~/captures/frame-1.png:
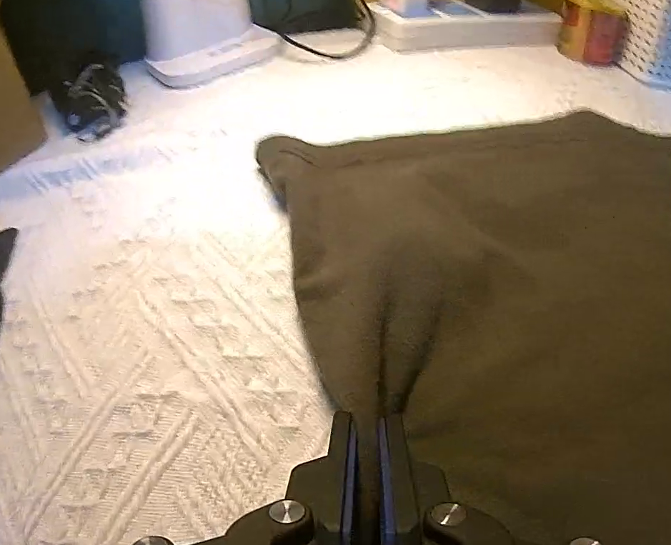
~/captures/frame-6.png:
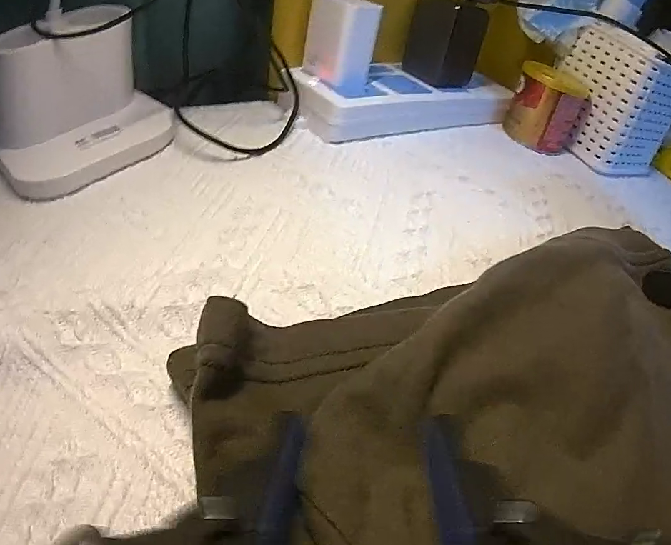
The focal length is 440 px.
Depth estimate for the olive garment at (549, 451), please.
About 11.6 centimetres
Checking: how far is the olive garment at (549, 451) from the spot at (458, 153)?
About 21.1 centimetres
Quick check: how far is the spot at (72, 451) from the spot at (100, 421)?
About 1.3 centimetres
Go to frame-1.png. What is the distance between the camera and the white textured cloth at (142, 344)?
About 15.3 centimetres
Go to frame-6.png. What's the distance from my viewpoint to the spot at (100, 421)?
About 11.4 centimetres
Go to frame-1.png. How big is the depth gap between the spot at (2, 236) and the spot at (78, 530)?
About 8.8 centimetres
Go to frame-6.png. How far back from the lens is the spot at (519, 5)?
About 27.6 centimetres
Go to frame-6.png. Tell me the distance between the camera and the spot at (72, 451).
About 10.5 centimetres
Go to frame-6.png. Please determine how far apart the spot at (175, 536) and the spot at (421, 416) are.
About 7.7 centimetres
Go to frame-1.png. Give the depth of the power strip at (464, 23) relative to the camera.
About 30.8 centimetres
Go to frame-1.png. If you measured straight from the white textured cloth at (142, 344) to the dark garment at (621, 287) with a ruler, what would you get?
About 18.9 centimetres
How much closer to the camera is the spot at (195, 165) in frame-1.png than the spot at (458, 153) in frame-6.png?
5.4 centimetres
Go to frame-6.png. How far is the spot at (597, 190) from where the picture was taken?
About 28.5 centimetres
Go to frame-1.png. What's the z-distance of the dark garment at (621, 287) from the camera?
About 14.9 centimetres
